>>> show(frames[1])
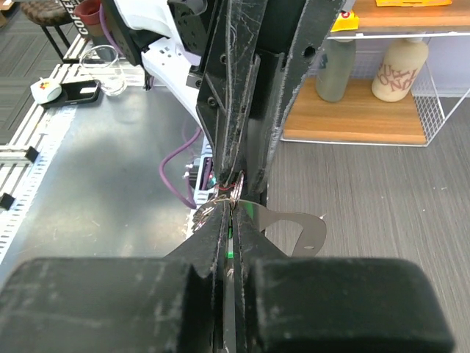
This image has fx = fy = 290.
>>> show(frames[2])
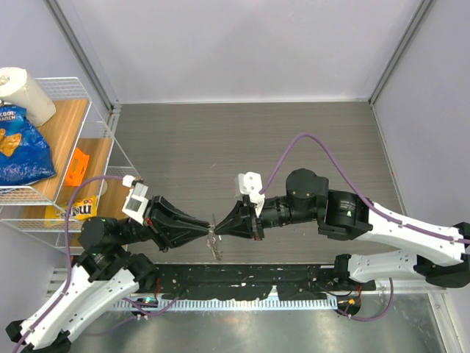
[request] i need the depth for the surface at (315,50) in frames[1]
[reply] 15.8 cm.
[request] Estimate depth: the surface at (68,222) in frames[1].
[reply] 55.0 cm.
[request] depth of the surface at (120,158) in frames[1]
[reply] 62.1 cm.
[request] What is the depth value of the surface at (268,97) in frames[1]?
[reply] 16.0 cm.
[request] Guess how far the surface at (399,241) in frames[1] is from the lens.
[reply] 48.9 cm.
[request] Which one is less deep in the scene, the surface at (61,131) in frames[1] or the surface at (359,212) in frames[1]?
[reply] The surface at (359,212) in frames[1].
